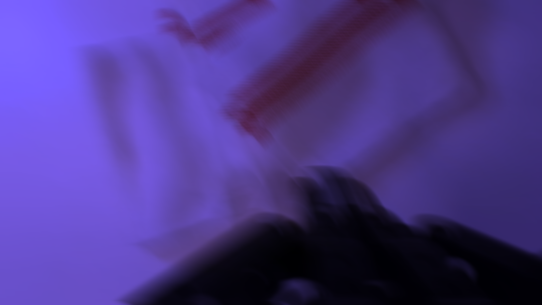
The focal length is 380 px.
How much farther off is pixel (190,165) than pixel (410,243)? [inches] It's 6.3 inches farther away.
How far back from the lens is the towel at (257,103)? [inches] Depth: 9.6 inches.
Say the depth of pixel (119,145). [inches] Close to 11.1 inches.
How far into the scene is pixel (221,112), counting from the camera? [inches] Approximately 10.4 inches.
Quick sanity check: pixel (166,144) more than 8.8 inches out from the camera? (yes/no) Yes.
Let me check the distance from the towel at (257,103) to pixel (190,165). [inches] Roughly 2.7 inches.
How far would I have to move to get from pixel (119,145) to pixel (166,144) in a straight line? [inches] Estimated: 1.4 inches.
